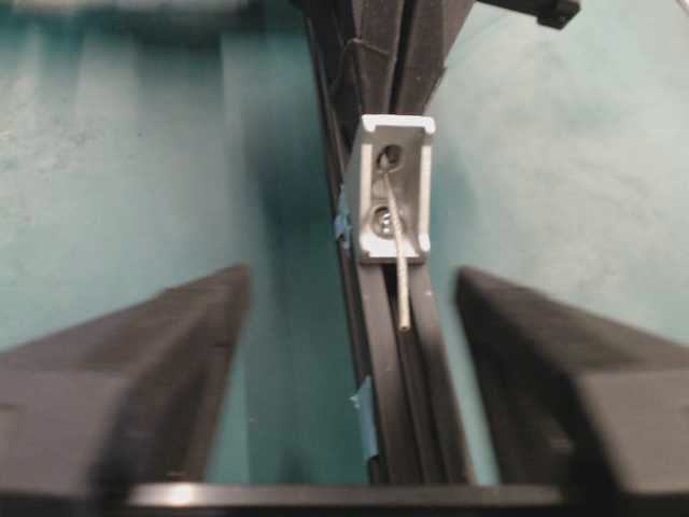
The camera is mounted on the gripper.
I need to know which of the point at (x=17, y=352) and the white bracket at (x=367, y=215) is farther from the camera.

the white bracket at (x=367, y=215)

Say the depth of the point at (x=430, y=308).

17.4 centimeters

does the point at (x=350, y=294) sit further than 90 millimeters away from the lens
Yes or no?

yes

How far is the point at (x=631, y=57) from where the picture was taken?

32.4 centimeters

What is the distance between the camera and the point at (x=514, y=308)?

12.7 centimeters

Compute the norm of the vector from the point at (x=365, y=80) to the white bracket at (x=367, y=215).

3.7 centimeters

